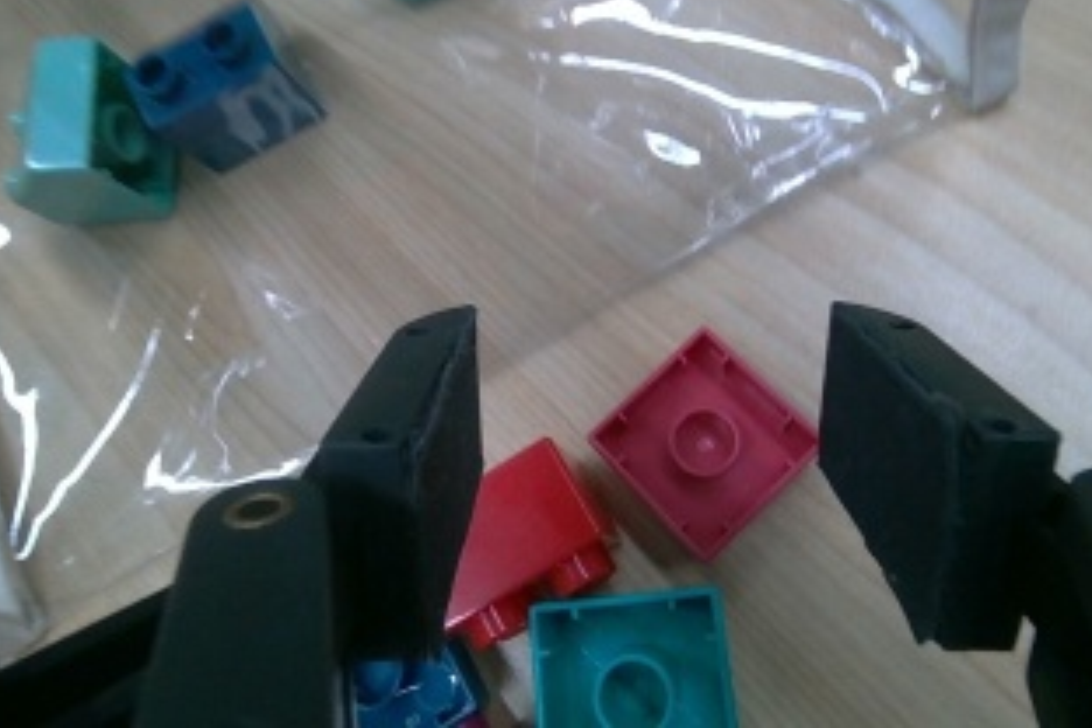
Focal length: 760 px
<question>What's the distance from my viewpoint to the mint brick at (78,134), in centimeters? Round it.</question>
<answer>16 cm.</answer>
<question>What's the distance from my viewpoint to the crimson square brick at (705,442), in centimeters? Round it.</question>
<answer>14 cm.</answer>
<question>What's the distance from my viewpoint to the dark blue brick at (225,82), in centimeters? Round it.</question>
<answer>17 cm.</answer>
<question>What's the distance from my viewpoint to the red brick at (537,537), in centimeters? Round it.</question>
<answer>12 cm.</answer>
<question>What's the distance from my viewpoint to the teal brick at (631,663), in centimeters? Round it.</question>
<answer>12 cm.</answer>
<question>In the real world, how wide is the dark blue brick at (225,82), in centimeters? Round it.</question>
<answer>I'd estimate 3 cm.</answer>
